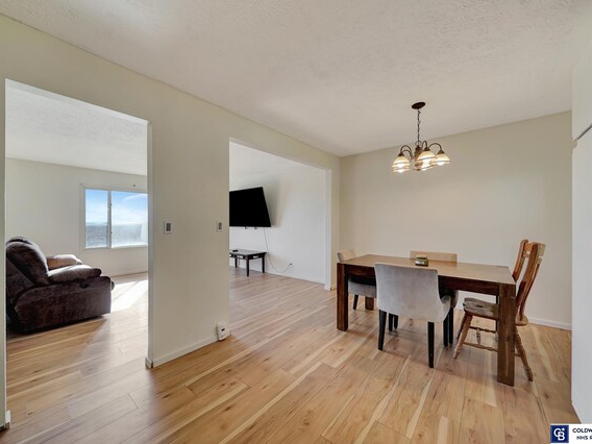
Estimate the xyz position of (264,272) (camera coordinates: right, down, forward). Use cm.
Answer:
(-77, 121, 590)

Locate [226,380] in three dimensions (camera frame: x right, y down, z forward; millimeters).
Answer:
(-537, 1228, 1899)

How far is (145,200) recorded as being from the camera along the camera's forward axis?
6.10 m

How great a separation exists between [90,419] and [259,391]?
1046 millimetres

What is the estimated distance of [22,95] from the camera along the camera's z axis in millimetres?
2263

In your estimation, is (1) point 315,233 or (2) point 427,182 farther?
(1) point 315,233

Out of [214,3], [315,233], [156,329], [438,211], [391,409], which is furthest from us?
[315,233]

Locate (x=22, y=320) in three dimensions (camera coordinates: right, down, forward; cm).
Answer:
(-294, 106, 262)

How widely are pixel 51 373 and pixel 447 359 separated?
3.35 m

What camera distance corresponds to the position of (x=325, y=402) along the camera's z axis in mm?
1676

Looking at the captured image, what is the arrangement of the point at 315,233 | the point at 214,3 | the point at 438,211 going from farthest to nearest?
the point at 315,233 → the point at 438,211 → the point at 214,3

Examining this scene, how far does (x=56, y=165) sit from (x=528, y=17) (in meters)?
6.88

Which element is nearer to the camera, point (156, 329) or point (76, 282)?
point (156, 329)

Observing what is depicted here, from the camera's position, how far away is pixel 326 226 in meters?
4.58

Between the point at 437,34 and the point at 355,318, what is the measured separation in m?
2.88

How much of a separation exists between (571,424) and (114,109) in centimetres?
360

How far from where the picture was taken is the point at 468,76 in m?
2.06

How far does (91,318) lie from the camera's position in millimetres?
3135

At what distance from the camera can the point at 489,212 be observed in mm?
3258

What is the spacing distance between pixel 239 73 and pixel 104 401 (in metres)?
2.60

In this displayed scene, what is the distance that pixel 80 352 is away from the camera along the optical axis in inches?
90.9

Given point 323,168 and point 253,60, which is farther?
point 323,168

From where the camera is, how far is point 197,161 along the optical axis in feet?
7.72
